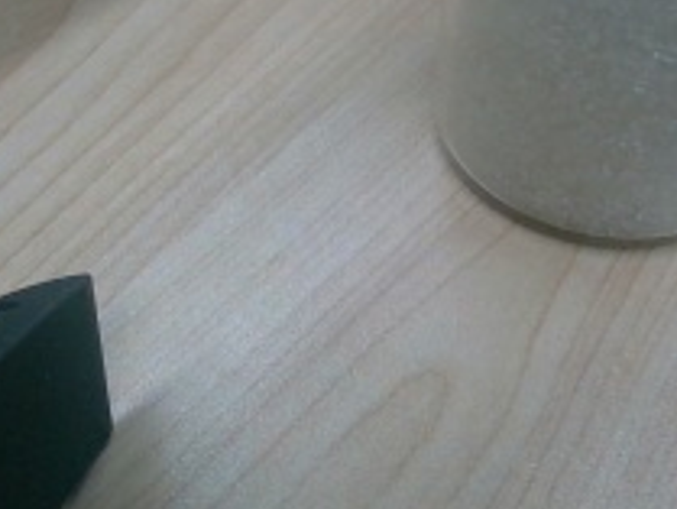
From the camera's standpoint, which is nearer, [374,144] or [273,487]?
[273,487]

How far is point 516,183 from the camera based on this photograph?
14.0 cm

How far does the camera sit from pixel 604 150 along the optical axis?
4.86 inches

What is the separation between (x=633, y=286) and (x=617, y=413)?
0.093ft

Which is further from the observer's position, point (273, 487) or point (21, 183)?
point (21, 183)

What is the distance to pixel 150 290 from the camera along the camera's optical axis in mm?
143

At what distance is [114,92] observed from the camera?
177mm

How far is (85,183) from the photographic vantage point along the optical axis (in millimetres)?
160

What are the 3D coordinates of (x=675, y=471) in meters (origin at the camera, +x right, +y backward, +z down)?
(0.058, -0.117, 0.037)

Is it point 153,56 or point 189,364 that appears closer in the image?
point 189,364

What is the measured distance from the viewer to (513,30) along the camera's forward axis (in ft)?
0.38

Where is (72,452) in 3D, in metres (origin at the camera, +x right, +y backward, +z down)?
(-0.032, -0.086, 0.024)

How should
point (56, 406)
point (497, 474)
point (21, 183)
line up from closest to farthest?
point (56, 406) < point (497, 474) < point (21, 183)

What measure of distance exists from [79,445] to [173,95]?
0.355ft

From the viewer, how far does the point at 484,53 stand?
0.12 m

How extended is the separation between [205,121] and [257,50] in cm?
2.9

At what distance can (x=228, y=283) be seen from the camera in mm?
143

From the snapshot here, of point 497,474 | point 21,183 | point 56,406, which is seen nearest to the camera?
point 56,406

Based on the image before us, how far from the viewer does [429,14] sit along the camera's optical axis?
0.633 ft

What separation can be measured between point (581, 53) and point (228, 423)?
0.284 ft

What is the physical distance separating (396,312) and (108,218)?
6.6 cm

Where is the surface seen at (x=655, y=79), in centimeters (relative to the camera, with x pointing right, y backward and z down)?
(5.0, -10.8, -2.8)

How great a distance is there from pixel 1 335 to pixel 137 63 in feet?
0.40
